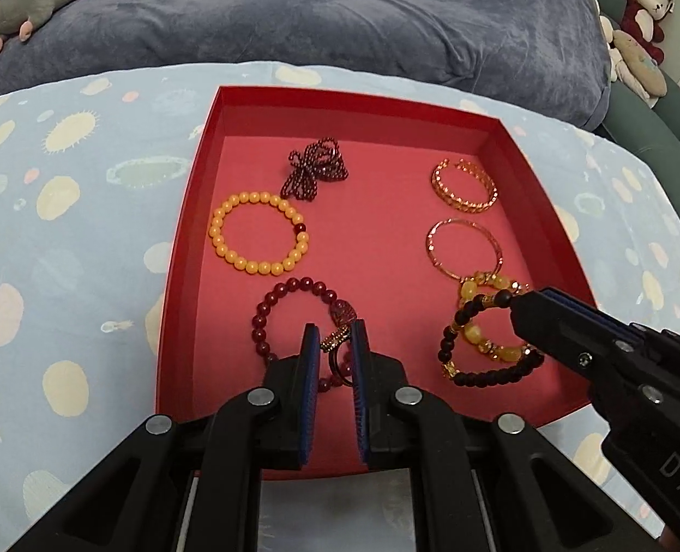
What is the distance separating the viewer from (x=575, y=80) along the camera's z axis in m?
0.73

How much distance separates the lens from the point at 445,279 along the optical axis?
0.21m

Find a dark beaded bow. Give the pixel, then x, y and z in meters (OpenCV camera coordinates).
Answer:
[314,167], at (-0.018, -0.078, 0.232)

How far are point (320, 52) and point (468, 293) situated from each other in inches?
26.45

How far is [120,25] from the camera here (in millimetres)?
479

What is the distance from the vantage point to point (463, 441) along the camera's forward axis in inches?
2.53

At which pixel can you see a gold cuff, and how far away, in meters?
(464, 188), 0.262 meters

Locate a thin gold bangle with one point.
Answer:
(464, 246)

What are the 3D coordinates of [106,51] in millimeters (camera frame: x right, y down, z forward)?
(-541, -502, 499)

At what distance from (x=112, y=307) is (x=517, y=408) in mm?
253

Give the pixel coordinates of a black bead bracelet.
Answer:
[481, 378]

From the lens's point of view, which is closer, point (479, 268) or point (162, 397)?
point (162, 397)

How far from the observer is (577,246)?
10.29 inches

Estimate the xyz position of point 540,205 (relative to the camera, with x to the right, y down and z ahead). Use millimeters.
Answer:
(150, -49, 214)

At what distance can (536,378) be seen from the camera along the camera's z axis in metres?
0.19

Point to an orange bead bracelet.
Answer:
(257, 240)

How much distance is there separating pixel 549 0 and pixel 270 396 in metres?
1.41

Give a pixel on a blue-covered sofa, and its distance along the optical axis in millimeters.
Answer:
[334,0], 586 millimeters

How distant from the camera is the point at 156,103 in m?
0.26

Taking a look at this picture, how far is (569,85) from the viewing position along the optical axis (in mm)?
737

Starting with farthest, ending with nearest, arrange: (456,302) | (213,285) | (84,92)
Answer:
(84,92)
(456,302)
(213,285)

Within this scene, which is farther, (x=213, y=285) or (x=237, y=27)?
(x=237, y=27)

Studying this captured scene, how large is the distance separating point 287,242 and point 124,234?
0.366 ft
